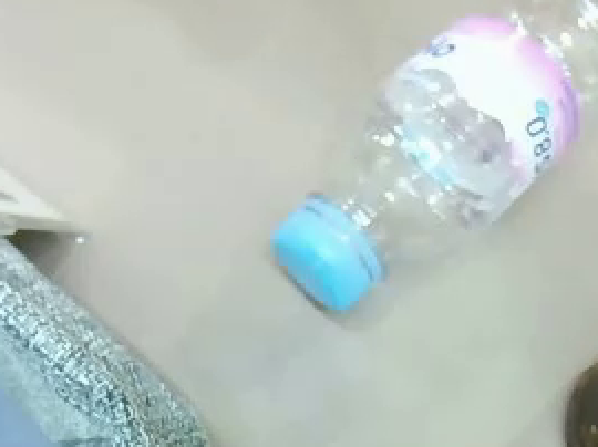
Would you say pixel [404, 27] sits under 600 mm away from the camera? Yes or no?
yes
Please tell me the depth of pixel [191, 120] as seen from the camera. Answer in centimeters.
roughly 27.5 cm
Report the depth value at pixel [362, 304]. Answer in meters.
roughly 0.260 m
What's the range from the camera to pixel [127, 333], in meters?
roughly 0.252 m
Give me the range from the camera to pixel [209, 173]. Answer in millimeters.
roughly 269 mm
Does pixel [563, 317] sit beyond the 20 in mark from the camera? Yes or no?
no
